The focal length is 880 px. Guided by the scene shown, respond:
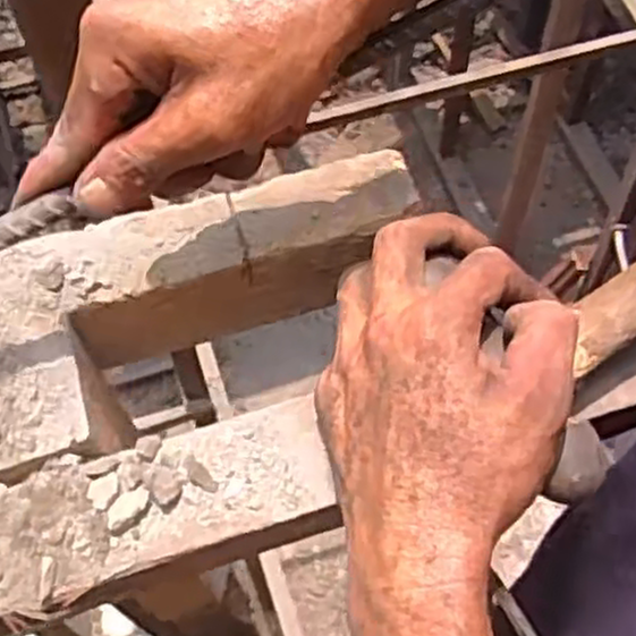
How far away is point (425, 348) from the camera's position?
329mm

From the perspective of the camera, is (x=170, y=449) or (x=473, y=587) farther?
(x=170, y=449)

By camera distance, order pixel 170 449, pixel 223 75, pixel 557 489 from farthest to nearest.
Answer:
1. pixel 170 449
2. pixel 557 489
3. pixel 223 75

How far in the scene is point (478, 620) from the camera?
1.001 feet

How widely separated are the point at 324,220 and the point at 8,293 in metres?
0.157

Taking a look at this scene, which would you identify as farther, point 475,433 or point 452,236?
point 452,236

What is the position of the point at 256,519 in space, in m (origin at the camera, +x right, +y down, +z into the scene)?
(-0.026, 0.083, 0.367)

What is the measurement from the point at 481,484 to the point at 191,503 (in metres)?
0.124

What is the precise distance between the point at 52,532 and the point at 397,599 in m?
0.147

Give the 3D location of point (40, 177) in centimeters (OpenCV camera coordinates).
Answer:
(-10.8, -5.5, 33.7)

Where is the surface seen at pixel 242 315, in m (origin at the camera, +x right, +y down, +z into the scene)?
(-0.040, -0.002, 0.459)

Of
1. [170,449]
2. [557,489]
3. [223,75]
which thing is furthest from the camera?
[170,449]

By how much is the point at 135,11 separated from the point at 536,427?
204 millimetres

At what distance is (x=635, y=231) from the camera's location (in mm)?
2492

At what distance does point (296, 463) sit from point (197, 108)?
157mm

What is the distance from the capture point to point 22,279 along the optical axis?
16.55 inches

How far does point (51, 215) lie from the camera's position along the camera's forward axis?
1.132 ft

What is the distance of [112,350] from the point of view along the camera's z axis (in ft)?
1.444

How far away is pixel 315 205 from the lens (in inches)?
17.24

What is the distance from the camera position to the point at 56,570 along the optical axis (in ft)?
1.172

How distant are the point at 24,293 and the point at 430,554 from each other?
0.749ft

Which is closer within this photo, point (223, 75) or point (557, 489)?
point (223, 75)

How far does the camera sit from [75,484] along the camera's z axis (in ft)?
1.213
